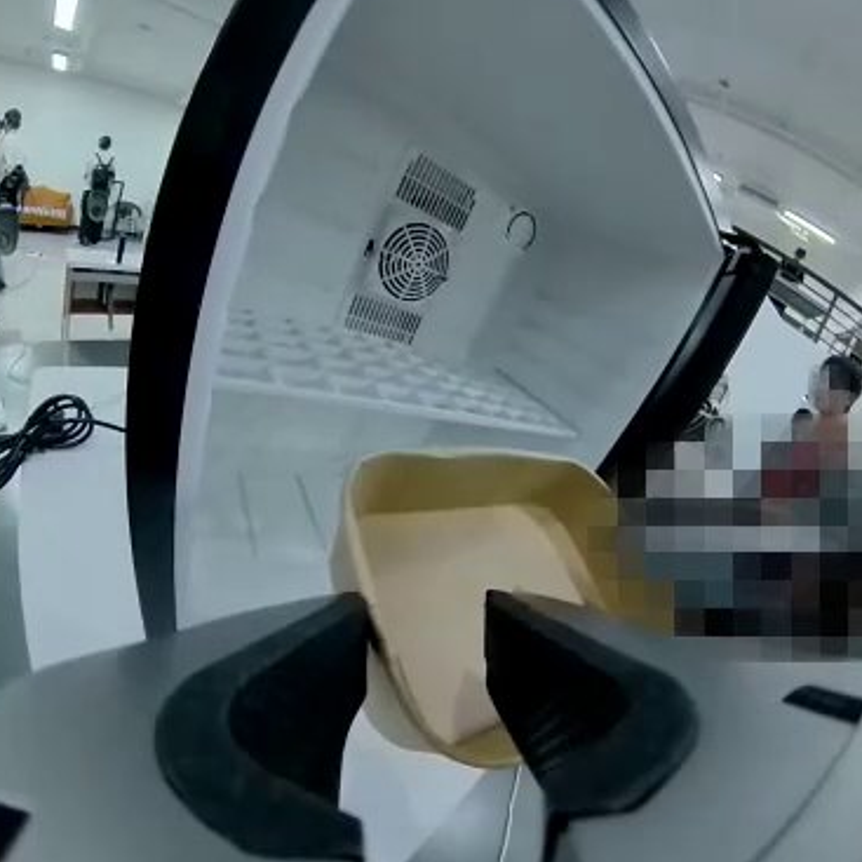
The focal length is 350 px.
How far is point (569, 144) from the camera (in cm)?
22.9
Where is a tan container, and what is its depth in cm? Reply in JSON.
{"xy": [435, 531], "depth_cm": 14.3}
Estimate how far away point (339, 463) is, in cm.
42.3
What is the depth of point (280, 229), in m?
0.272
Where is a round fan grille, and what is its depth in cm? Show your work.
Location: (414, 252)
Opposite edges: (413, 224), (413, 299)
Size in the image = 299 - 224 = 75 px
Real size ~ 7.6 cm
Depth = focal length * real size / size in the image = 350 * 7.6 / 75 = 35.5 cm
